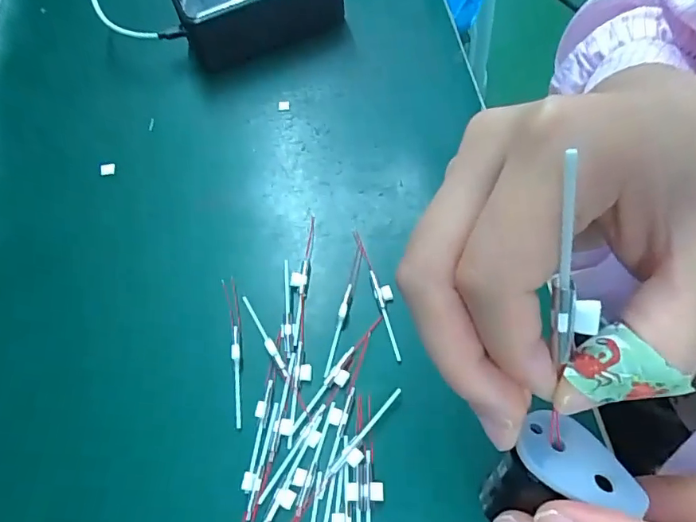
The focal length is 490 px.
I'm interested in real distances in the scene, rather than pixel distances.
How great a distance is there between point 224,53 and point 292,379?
0.271m

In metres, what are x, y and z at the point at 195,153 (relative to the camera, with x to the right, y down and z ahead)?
(-0.115, -0.081, 0.367)

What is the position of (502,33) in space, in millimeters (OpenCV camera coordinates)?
(305, -449, 956)

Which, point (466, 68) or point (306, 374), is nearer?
point (306, 374)

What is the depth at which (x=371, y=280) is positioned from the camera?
1.015ft

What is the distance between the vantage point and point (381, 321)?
0.300m

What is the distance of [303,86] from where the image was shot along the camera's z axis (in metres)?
0.393

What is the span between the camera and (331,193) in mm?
345

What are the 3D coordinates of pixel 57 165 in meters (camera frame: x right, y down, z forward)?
(-0.219, -0.073, 0.367)

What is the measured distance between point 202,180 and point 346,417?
0.198 metres

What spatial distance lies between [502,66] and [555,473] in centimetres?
106.2

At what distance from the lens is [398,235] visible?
0.323 metres

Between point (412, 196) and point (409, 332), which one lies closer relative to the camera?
point (409, 332)

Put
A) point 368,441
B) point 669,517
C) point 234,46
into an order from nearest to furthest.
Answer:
point 669,517
point 368,441
point 234,46

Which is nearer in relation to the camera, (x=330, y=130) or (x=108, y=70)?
(x=330, y=130)

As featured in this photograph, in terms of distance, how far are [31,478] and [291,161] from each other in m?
0.275

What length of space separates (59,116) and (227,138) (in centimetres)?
14.5

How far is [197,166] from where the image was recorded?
0.360m

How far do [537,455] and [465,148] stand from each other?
88mm

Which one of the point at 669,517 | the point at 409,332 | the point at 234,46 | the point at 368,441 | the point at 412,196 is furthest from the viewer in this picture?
the point at 234,46

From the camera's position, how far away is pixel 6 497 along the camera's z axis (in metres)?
0.308

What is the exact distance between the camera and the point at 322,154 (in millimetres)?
361

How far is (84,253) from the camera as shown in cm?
34.4
